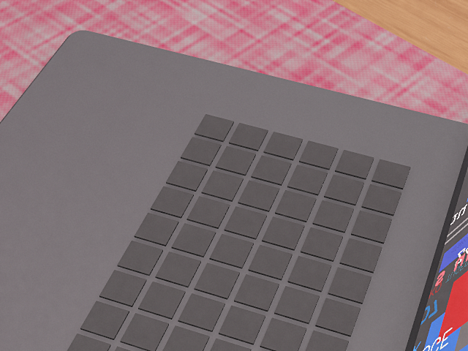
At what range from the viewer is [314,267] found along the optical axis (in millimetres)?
474

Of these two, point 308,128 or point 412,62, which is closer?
point 308,128

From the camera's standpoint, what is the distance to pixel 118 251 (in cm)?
48.0

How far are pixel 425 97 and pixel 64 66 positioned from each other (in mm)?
202

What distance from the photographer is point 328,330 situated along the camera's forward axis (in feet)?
1.476

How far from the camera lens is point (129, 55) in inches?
22.93

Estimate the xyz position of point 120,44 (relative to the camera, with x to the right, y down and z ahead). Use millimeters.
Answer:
(-65, -74, 589)

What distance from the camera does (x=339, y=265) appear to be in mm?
476

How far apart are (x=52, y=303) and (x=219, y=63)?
0.183 m

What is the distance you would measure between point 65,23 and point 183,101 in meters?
0.112

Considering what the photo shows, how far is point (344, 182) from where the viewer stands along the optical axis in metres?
0.512

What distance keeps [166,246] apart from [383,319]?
0.106 meters

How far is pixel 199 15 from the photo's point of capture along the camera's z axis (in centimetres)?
62.9

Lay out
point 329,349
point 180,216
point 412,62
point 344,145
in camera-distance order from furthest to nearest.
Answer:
point 412,62 > point 344,145 > point 180,216 > point 329,349

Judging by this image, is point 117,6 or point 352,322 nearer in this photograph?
point 352,322

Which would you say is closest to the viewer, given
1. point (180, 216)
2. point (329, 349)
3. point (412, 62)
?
point (329, 349)

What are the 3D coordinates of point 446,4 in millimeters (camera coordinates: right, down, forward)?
(403, -324, 1957)

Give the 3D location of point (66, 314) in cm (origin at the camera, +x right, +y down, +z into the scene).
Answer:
(-7.4, 6.1, 45.4)

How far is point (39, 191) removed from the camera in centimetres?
50.7

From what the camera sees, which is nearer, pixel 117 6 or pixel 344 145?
pixel 344 145

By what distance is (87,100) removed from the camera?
0.555 metres

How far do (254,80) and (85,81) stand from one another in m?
0.093

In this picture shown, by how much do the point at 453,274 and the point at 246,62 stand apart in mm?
210
